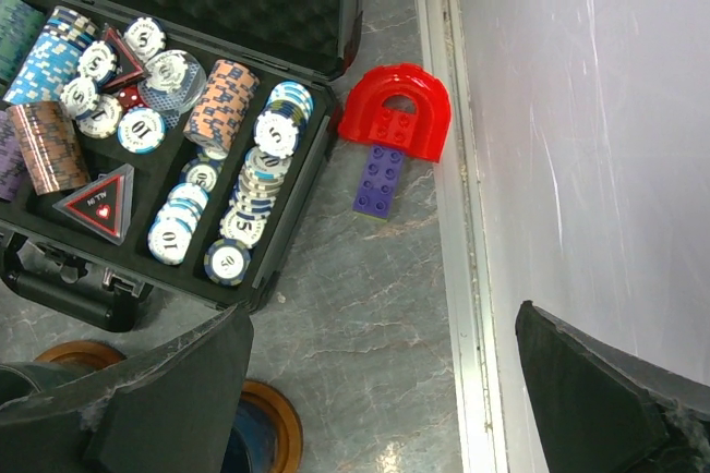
How long does the purple brick near (385, 158) measure from end to end? [inches]
Answer: I'd guess 2.5 inches.
Let me know the depth of the brown coaster near (260, 395). [inches]
Answer: Its depth is about 15.9 inches.
I'm about to grab the purple brick near (385, 158). How wide is it? [inches]
Answer: Something like 1.2 inches.
